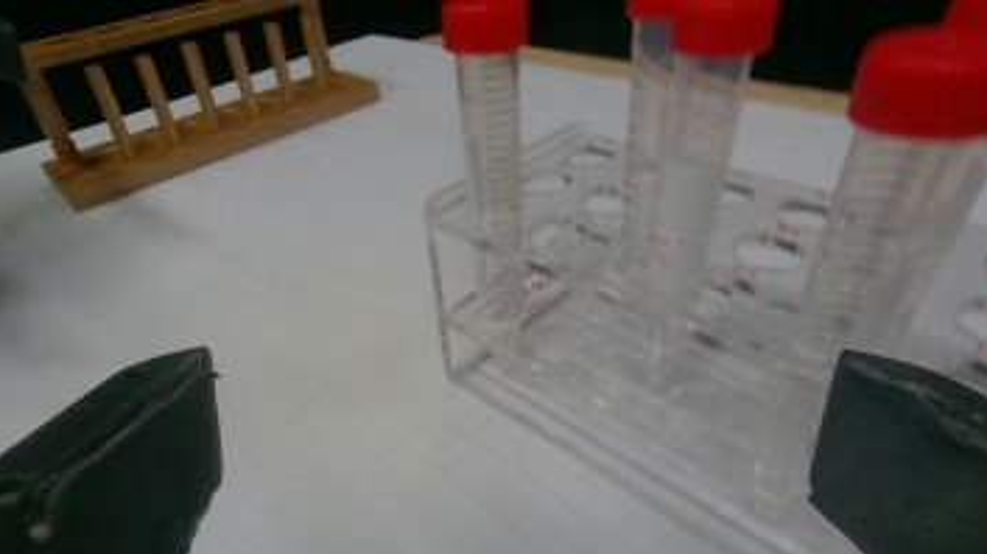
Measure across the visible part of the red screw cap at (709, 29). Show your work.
True span: about 2.0 cm
Opposite edges: (672, 29), (773, 29)
Span in the image = 773 - 672 = 101 px
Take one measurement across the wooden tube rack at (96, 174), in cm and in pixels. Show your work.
True span: about 20.5 cm
Opposite edges: (43, 130), (324, 36)
Span in the image = sqrt((324 - 43)^2 + (130 - 36)^2) = 296 px
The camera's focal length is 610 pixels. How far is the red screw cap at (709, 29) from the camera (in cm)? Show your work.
Depth = focal length * true span / span in the image = 610 * 2.0 / 101 = 12.1 cm
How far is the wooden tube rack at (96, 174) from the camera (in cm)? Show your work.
Depth = focal length * true span / span in the image = 610 * 20.5 / 296 = 42.2 cm
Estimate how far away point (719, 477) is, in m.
0.172
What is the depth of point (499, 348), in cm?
20.4
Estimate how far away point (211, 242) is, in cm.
33.2
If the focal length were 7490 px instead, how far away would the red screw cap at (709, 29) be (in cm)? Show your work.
Depth = focal length * true span / span in the image = 7490 * 2.0 / 101 = 148.3 cm
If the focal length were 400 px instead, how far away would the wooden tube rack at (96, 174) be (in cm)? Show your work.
Depth = focal length * true span / span in the image = 400 * 20.5 / 296 = 27.7 cm
